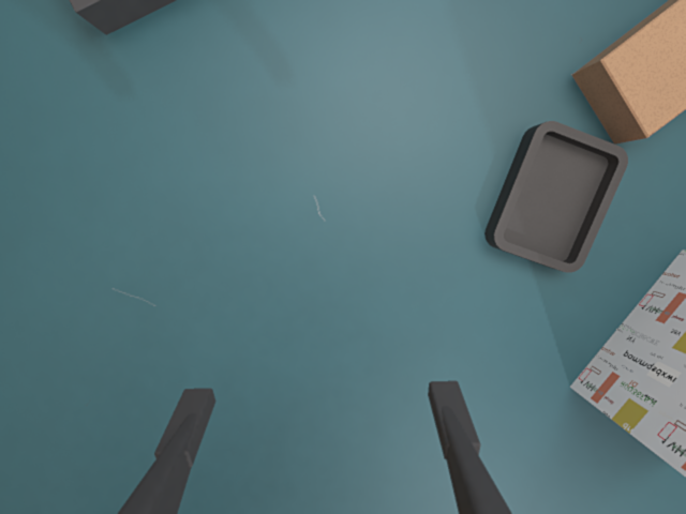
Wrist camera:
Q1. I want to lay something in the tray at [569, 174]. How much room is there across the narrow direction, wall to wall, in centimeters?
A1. Roughly 4.5 centimetres

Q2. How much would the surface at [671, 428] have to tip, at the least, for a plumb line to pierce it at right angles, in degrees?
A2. Roughly 90 deg

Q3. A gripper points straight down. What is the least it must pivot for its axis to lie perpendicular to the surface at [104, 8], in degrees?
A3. Roughly 90 deg

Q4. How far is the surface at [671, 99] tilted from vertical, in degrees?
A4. Roughly 90 deg

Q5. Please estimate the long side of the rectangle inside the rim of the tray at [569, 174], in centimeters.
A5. Roughly 6.2 centimetres

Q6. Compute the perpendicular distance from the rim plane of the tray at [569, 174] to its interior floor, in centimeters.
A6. Roughly 0.8 centimetres

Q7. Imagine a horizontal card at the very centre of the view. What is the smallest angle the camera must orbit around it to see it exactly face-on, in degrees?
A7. Roughly 9 deg

